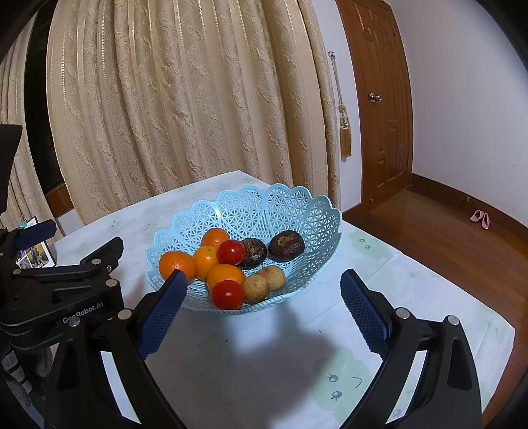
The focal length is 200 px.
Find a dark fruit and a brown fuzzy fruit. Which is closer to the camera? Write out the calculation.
Dark fruit: pixel (286, 245), depth ≈ 22.1 cm
Brown fuzzy fruit: pixel (276, 277), depth ≈ 18.3 cm
Compare the depths: 18.3 < 22.1
Closer to the camera: brown fuzzy fruit
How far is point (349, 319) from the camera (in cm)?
14.9
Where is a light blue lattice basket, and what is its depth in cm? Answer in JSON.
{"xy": [250, 212], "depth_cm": 30.2}
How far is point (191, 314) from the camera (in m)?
0.18
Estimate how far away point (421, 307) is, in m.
0.13
